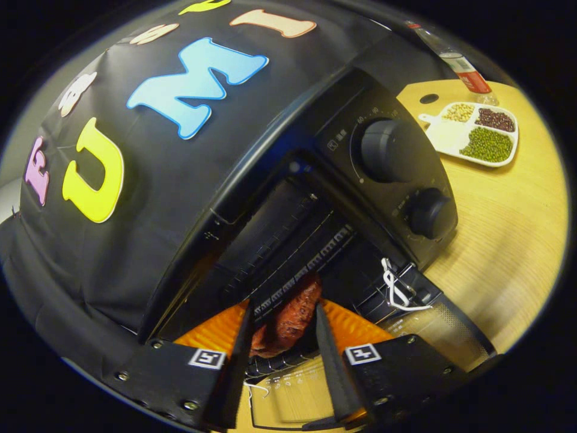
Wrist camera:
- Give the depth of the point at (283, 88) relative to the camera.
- 14 inches
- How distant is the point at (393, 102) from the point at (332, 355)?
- 6 inches
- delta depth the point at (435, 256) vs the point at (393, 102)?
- 3 inches
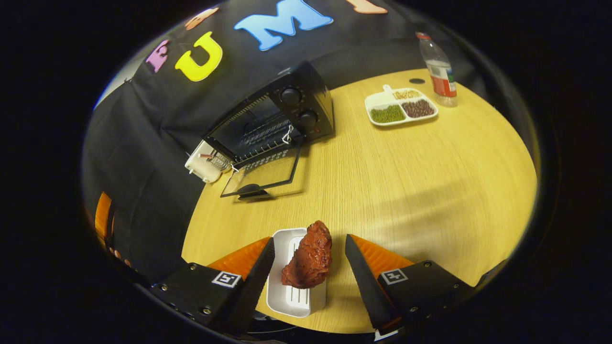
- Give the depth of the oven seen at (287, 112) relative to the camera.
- 11 inches
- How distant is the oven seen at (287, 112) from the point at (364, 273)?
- 12 inches
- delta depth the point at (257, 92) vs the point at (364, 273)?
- 6 inches
